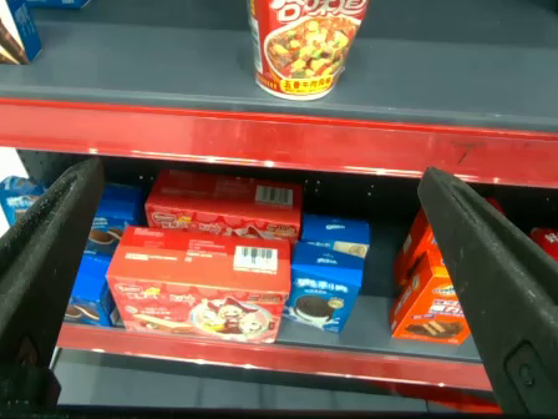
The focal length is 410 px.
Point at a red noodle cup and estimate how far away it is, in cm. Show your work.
Location: (308, 3)
Edges: (253, 34), (355, 34)
Size in pixels = 355 - 253 = 102 px
Physical size: about 7.3 cm
Distance from the camera = focal length * physical size / size in pixels = 410 * 7.3 / 102 = 29.3 cm
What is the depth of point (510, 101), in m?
0.322
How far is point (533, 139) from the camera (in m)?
0.300
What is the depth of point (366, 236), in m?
0.578
